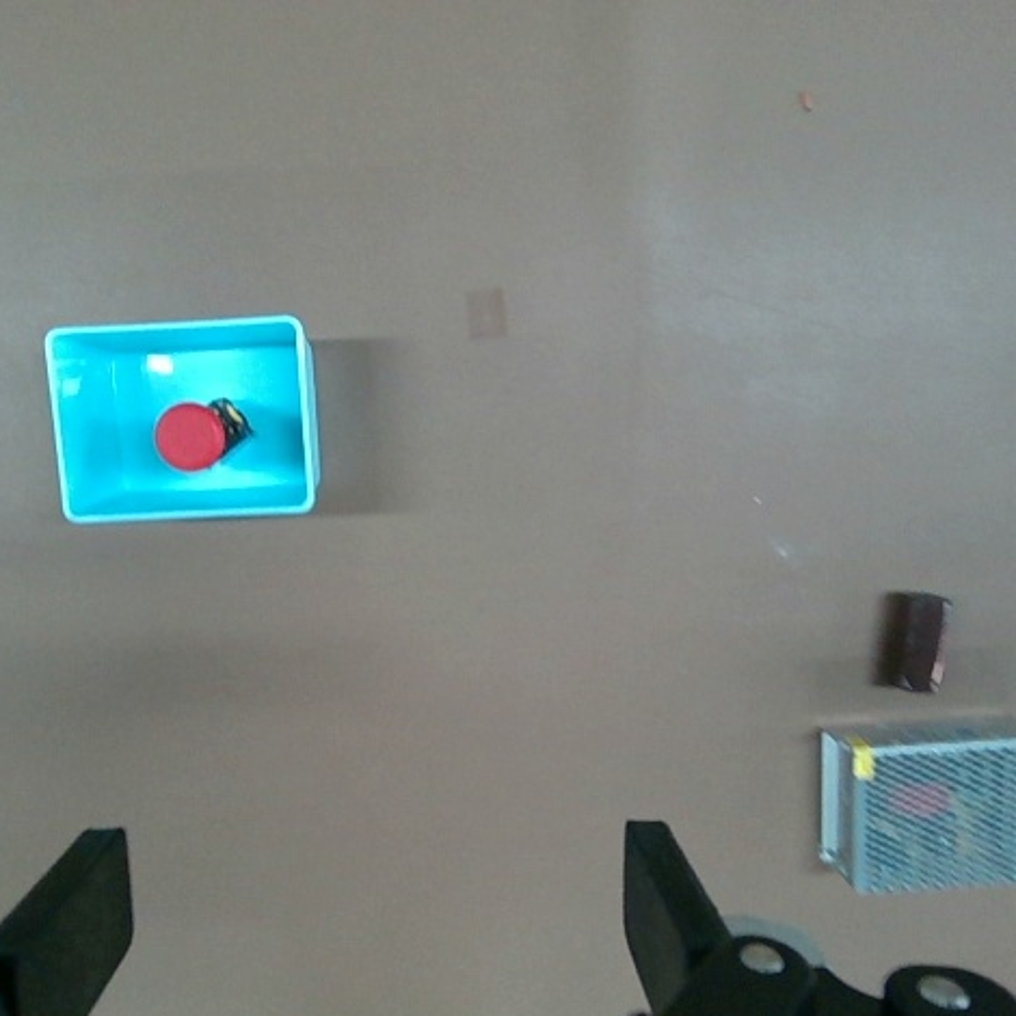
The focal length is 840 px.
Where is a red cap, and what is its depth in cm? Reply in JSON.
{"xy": [191, 433], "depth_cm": 45.7}
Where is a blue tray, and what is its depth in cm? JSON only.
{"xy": [117, 377], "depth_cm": 52.9}
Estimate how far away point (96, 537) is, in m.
0.545
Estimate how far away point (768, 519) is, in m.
0.537
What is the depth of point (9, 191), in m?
0.514
